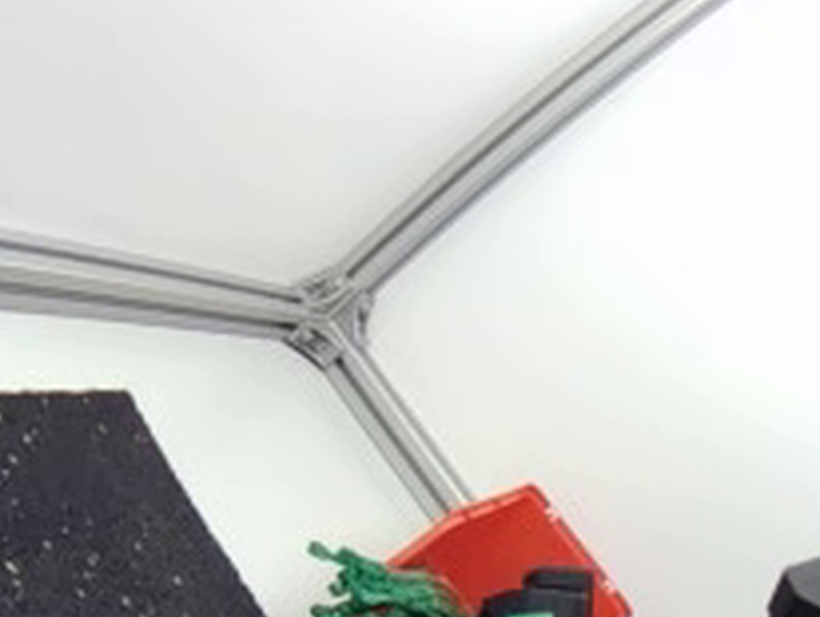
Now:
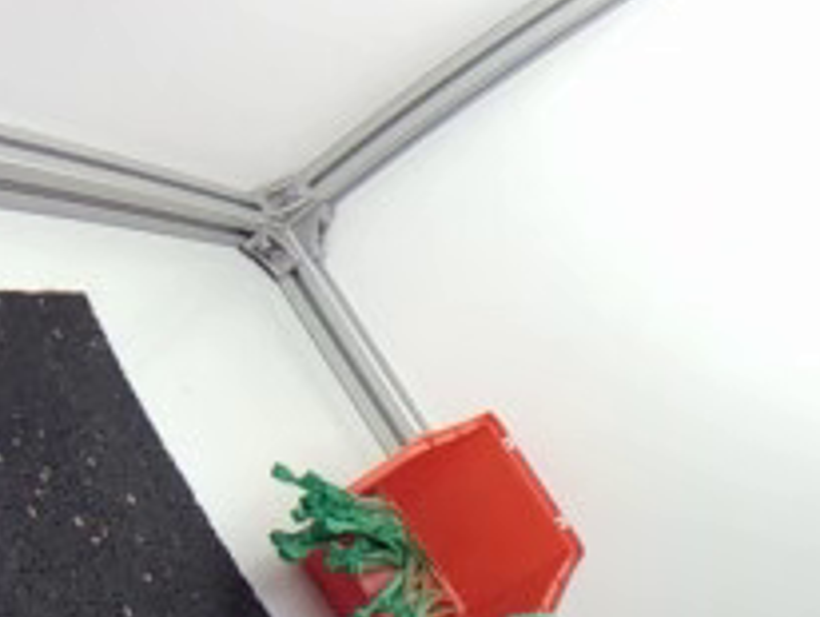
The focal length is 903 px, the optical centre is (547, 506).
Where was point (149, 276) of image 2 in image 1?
[194, 372]
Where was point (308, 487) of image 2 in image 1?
[344, 562]
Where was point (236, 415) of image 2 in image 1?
[283, 500]
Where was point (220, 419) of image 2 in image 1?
[266, 504]
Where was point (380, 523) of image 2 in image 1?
[416, 594]
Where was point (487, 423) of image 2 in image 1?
[529, 495]
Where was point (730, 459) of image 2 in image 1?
[773, 513]
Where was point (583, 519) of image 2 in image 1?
[627, 583]
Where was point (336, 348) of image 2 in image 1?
[383, 431]
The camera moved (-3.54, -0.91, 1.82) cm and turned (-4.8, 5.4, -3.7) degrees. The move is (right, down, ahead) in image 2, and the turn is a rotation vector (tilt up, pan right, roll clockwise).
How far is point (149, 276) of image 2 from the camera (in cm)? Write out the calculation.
Match in image 1: (194, 372)
Lens distortion: too large to triangulate
Depth by eye ≈ 62.3 cm
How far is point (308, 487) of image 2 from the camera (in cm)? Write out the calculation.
Match in image 1: (344, 562)
Lens distortion: small
With the camera's turn undone = (344, 562) rotated by (4.8, -5.4, 3.7) degrees = (252, 470)
Disparity in x = 252 − 308 = -56 px
Pixels from centre = 252 − 547 = -295 px
Depth = (focal length × move right − pixels from centre × move ahead) ÷ disparity = (903 × (-3.54) − (-295) × 1.82) ÷ (-56) = (-3196.62 − (-536.9)) ÷ (-56) = -2659.72 ÷ (-56) = 47.5 cm
